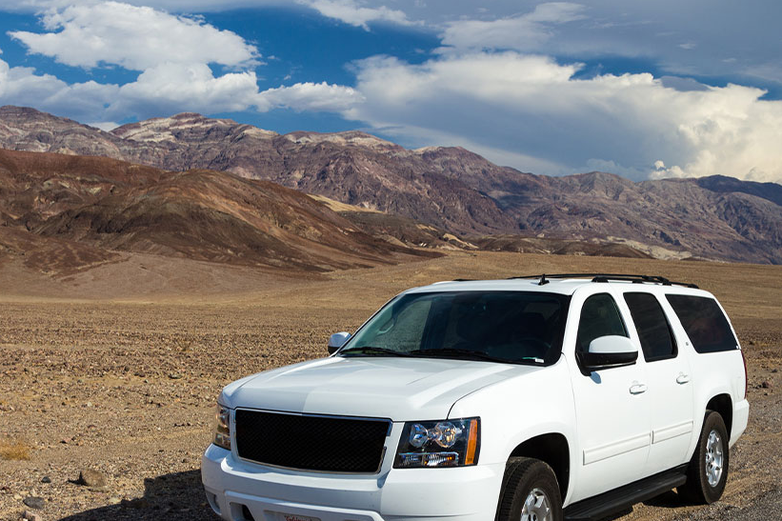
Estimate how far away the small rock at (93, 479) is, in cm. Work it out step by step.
Edges: (78, 474), (106, 482)
Actual size ~ 25.7 cm
Size in pixels = sqrt((106 - 78)**2 + (482 - 474)**2) = 29 px
Focal length ~ 870 px
Distance = focal length * actual size / size in pixels = 870 * 25.7 / 29 = 771.0 cm
